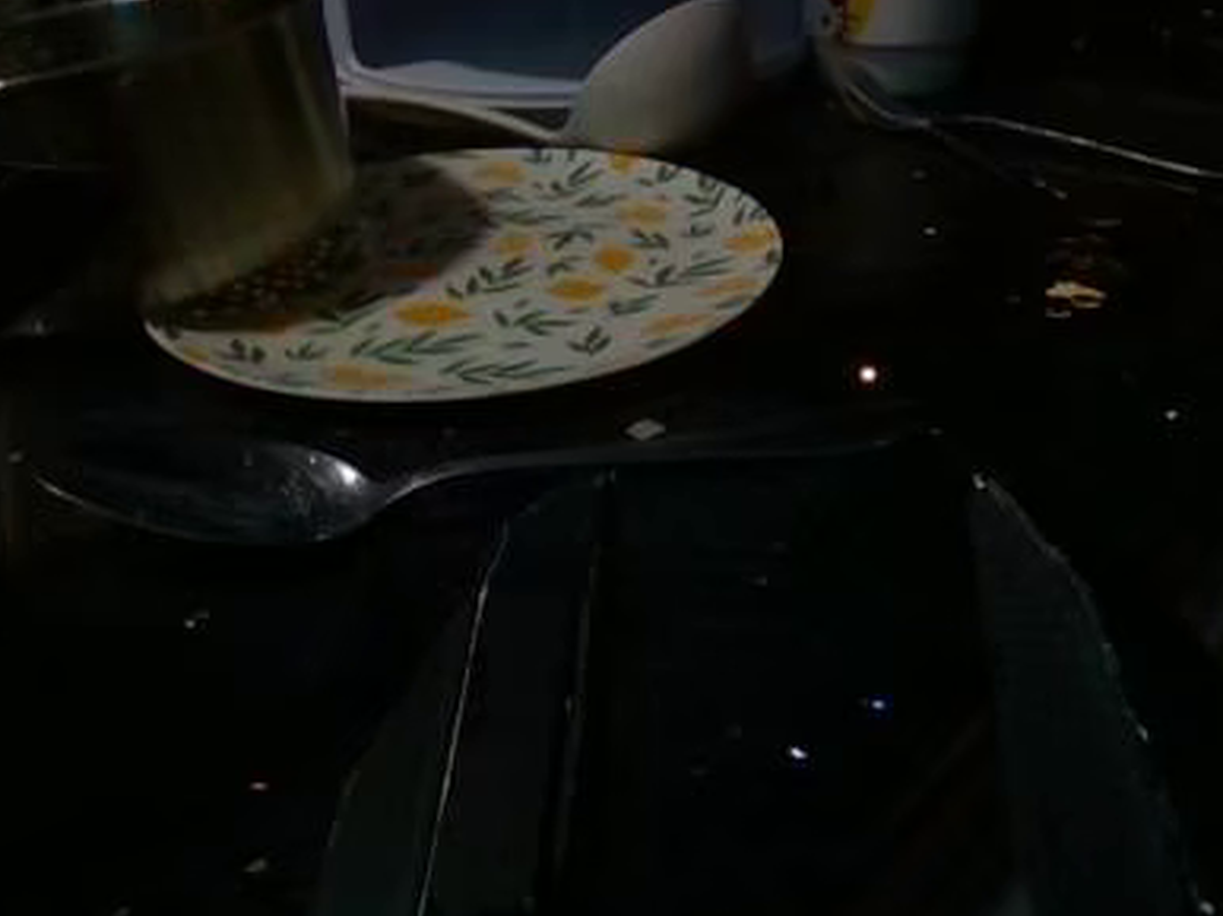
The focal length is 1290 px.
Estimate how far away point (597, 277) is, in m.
0.384
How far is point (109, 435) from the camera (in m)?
0.304
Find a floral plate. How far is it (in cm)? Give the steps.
Pixel: (518, 267)
Edge pixels: (208, 301), (781, 243)
Size in the image = sqrt((781 - 208)^2 + (301 - 243)^2) = 576 px
True size ≈ 16.6 cm
Distance = focal length * true size / size in the image = 1290 * 16.6 / 576 = 37.2 cm
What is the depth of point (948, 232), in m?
0.417
